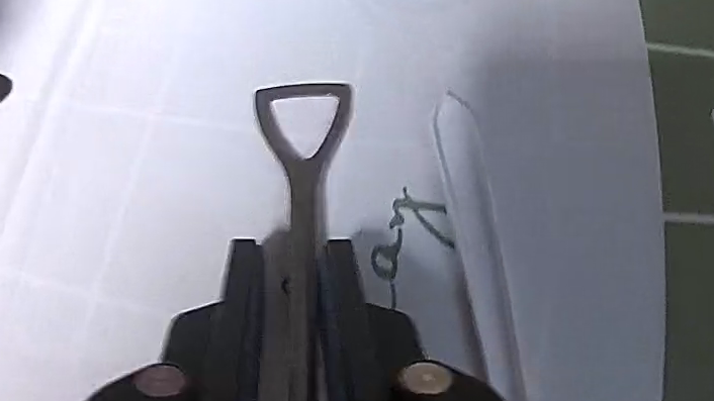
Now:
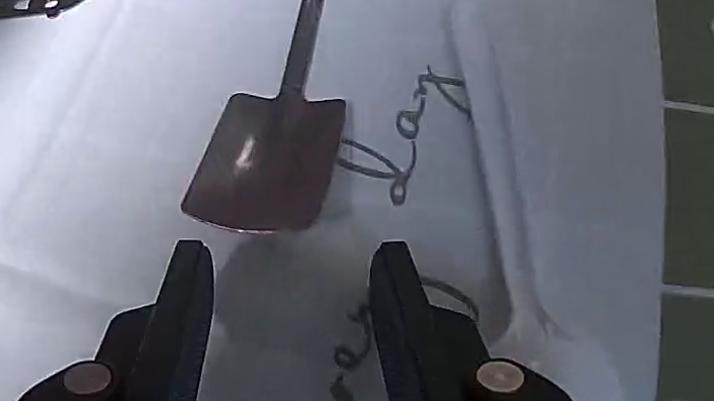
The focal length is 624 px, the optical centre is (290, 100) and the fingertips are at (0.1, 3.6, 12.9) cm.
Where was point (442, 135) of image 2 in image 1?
[424, 275]
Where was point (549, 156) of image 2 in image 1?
[542, 289]
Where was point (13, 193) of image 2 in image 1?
out of view
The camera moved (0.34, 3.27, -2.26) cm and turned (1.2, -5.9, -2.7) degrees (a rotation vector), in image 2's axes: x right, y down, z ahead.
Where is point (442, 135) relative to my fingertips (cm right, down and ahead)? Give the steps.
In image 1: (424, 275)
Lens distortion: small
With the camera's turn undone = (424, 275) rotated by (-1.2, 5.9, 2.7) degrees = (485, 302)
Shift in y = 302 - 135 = 167 px
Pixels from centre = 302 - 100 = 202 px
Depth = (focal length * move down - pixels from centre * move ahead) / shift = (624 * 3.27 - 202 * (-2.26)) / 167 = (2040.48 - (-456.52)) / 167 = 2497 / 167 = 15.0 cm
Right of the camera = (x - centre x) * depth / focal length = (442 - 290) * 15.0 / 624 = 3.7 cm
Down from the camera = (y - centre y) * depth / focal length = (135 - 100) * 15.0 / 624 = 0.8 cm
Offset = (right, down, depth) - fingertips = (3.7, 0.8, 15.0) - (0.1, 3.6, 12.9) = (3.6, -2.8, 2.1) cm
Is that point where the fingertips would close? no
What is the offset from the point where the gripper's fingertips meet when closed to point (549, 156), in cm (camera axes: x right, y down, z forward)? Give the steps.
In image 1: (542, 289)
Lens distortion: too large to triangulate
Depth ≈ 13.7 cm
Right of the camera ≈ 6.1 cm
Down from the camera ≈ 1.3 cm
Offset = (right, down, depth) - fingertips = (6.1, 1.3, 13.7) - (0.1, 3.6, 12.9) = (6.0, -2.3, 0.8) cm
Is that point where the fingertips would close? no
